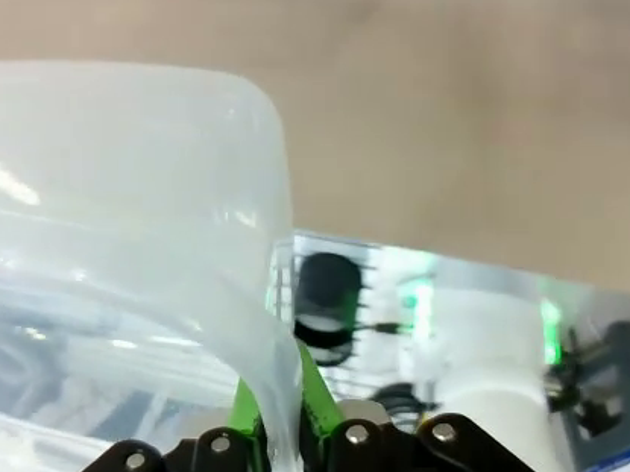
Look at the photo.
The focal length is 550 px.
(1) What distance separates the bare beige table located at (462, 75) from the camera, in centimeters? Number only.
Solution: 32.2
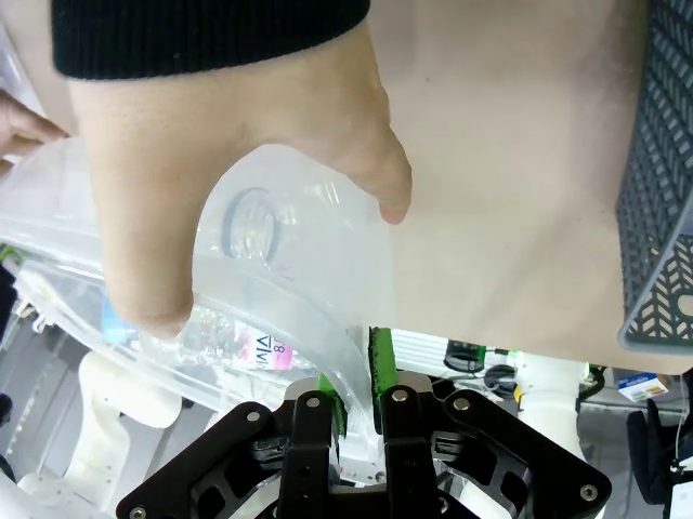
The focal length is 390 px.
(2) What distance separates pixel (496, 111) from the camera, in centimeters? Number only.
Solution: 26.3
